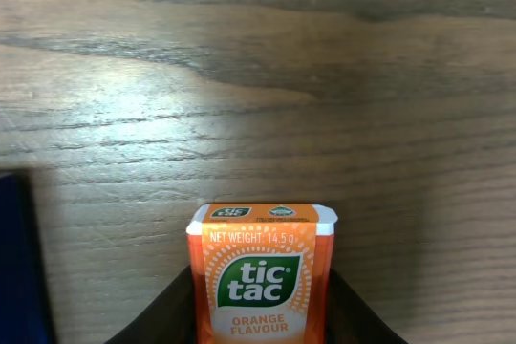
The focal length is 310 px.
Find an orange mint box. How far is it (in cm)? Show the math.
Location: (259, 244)
Edges: (193, 273), (328, 273)
Apparent span = 328 - 193 = 135 px
Physical span ≈ 3.3 cm
Distance = focal length × physical span / apparent span = 310 × 3.3 / 135 = 7.6 cm
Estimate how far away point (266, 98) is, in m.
0.089
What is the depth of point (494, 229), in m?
0.102
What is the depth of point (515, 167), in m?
0.097
